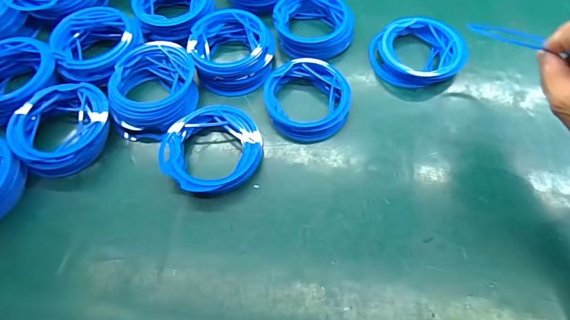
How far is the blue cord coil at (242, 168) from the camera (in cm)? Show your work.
Opposite edges: (157, 152), (263, 152)
Physical span ≈ 11.5 cm
Span in pixels = 263 − 157 = 106 px
Focal length ≈ 360 px
Distance = focal length × physical span ÷ span in pixels = 360 × 11.5 ÷ 106 = 39.1 cm
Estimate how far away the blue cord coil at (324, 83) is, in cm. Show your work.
Opposite edges: (262, 96), (351, 96)
Physical span ≈ 10.4 cm
Span in pixels = 351 − 262 = 89 px
Distance = focal length × physical span ÷ span in pixels = 360 × 10.4 ÷ 89 = 42.1 cm
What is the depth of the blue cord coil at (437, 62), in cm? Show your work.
Opposite edges: (368, 52), (468, 52)
Physical span ≈ 12.5 cm
Span in pixels = 468 − 368 = 100 px
Distance = focal length × physical span ÷ span in pixels = 360 × 12.5 ÷ 100 = 45.0 cm
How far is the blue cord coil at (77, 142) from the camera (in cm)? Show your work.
Opposite edges: (6, 129), (109, 129)
Physical span ≈ 11.5 cm
Span in pixels = 109 − 6 = 103 px
Distance = focal length × physical span ÷ span in pixels = 360 × 11.5 ÷ 103 = 40.2 cm
